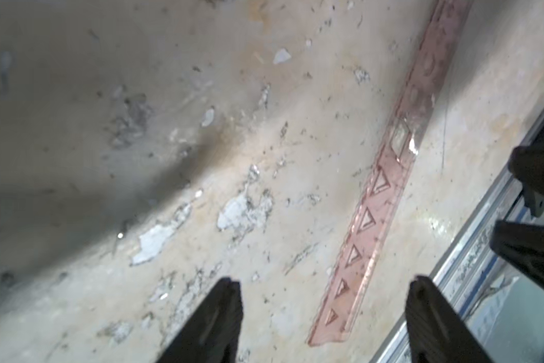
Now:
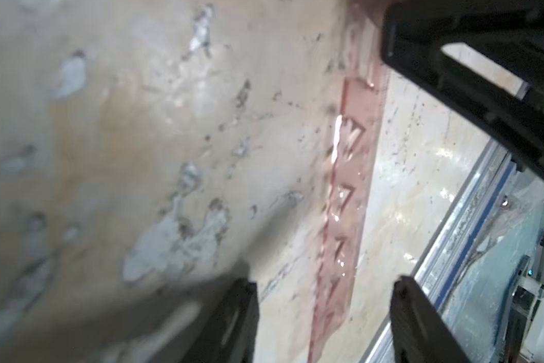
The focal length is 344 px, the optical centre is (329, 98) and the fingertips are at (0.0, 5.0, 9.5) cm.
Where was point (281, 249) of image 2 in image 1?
[305, 233]
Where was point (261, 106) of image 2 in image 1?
[294, 137]
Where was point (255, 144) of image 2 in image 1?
[290, 159]
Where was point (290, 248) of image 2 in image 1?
[311, 234]
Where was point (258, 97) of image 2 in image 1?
[292, 131]
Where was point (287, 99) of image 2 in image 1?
[309, 134]
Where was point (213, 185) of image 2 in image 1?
[265, 181]
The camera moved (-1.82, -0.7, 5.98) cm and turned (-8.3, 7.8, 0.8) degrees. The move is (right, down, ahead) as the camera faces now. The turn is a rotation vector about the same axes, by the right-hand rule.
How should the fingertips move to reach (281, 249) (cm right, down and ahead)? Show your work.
In image 1: (305, 233)
Lens distortion: small
Corrected for the turn = (305, 233) rotated by (8.3, -7.8, -0.8) degrees = (261, 181)
Shift in y = 181 - 249 = -68 px
Pixels from centre = 181 - 98 = 83 px
Depth = (focal length * move down - pixels from centre * move ahead) / shift = (344 * (-0.7) - 83 * 5.98) / (-68) = (-240.8 - 496.34) / (-68) = -737.14 / (-68) = 10.8 cm
Right of the camera ~ -1.5 cm
Down from the camera ~ 4.4 cm
From the fingertips = (right, down, depth) - fingertips = (-1.5, 4.4, 10.8) - (0.0, 5.0, 9.5) = (-1.5, -0.6, 1.3) cm
Would the fingertips close on that exact spot? maybe
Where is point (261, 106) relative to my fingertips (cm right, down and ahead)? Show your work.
In image 1: (294, 137)
Lens distortion: small, but non-square pixels can throw off triangulation
Estimated depth ~ 8.2 cm
Right of the camera = (x - centre x) * depth / focal length = (261 - 329) * 8.2 / 344 = -1.6 cm
Down from the camera = (y - centre y) * depth / focal length = (106 - 98) * 8.2 / 344 = 0.2 cm
From the fingertips = (right, down, depth) - fingertips = (-1.6, 0.2, 8.2) - (0.0, 5.0, 9.5) = (-1.6, -4.8, -1.3) cm
Would the fingertips close on that exact spot? no
